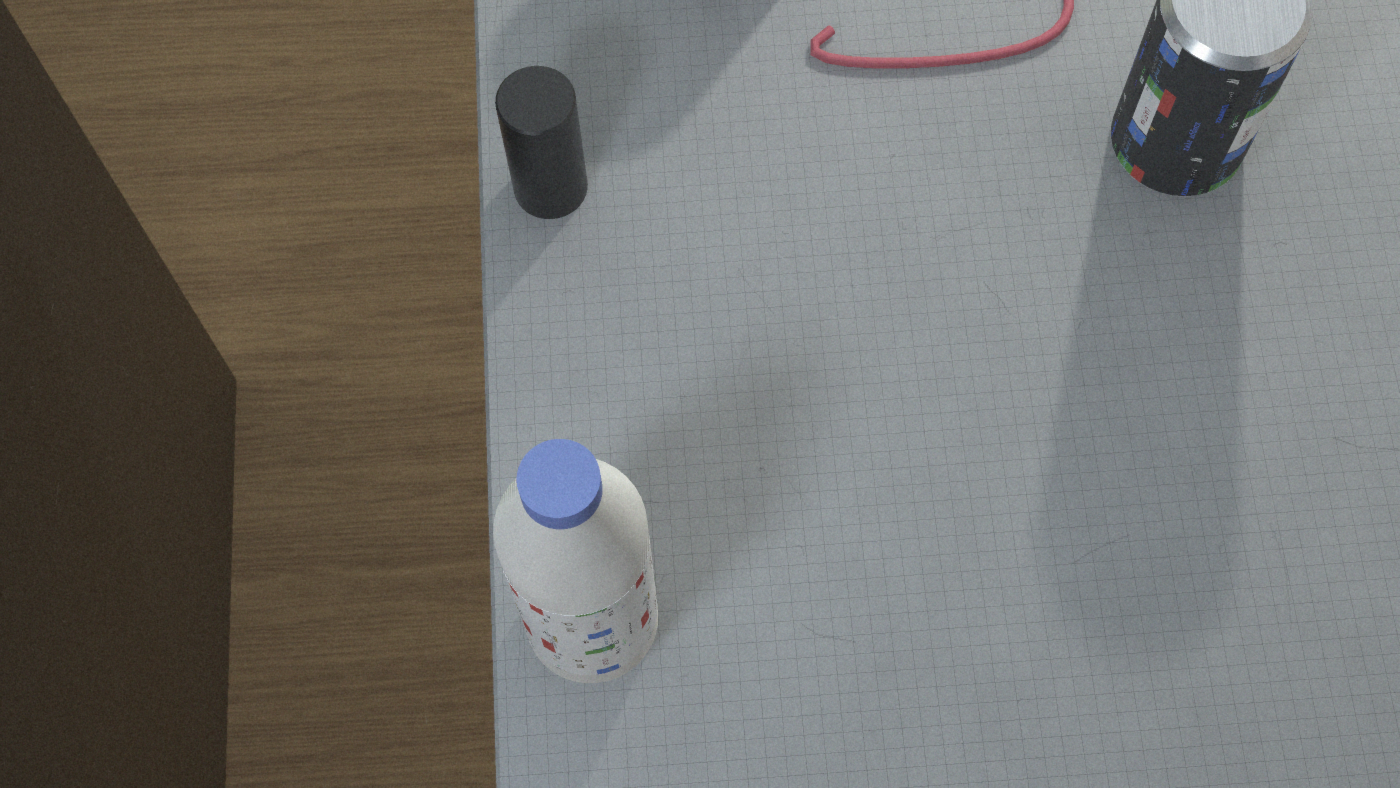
Work out how far the spot at pixel <1117, 263> is from the camera's viewpoint. In centimetres, please. Return JSON. Answer: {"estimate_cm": 90.0}
Out of the spot at pixel <672, 530> and the spot at pixel <533, 565>, which is closer in? Return JSON. Answer: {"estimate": "spot at pixel <533, 565>"}
Estimate the camera's range to the cylinder at <542, 141>. In centimetres, please. Return JSON. Answer: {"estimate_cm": 84.3}
Where along the depth axis is the bottle at <578, 562>, counting from the camera in centimetres? Return JSON. Answer: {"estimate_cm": 69.2}
Tell me the distance from the viewpoint to the can at <1203, 89>. In centimetres, please. Return JSON. Answer: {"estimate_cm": 82.3}
what depth is the spot at pixel <940, 57> at
In centimetres, please. Return JSON. Answer: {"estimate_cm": 93.9}
Say the depth of the spot at pixel <691, 643>. In centimetres, please. Return JSON. Answer: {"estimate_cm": 83.0}
